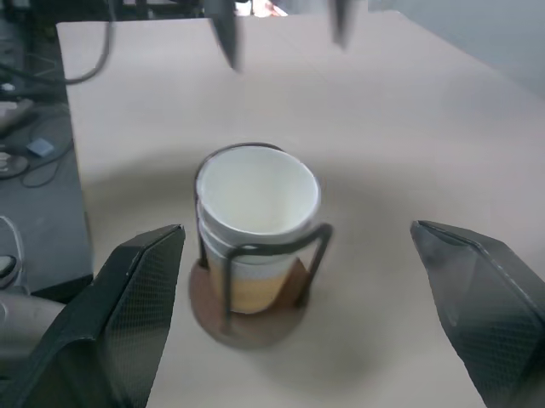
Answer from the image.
Operator: Looking at this photo, is the spot at pixel (122,328) or the spot at pixel (247,371) farther from where the picture was taken?
1. the spot at pixel (247,371)
2. the spot at pixel (122,328)
Robot: 1
Operator: Tell me how far it is between the spot at pixel (247,371) and the spot at pixel (122,328).
1. 4.8in
2. 8.1in
Robot: 2
Operator: Guess how far the spot at pixel (272,276) is from the lens.
1. 14.0in
2. 8.7in
3. 5.5in
Robot: 2
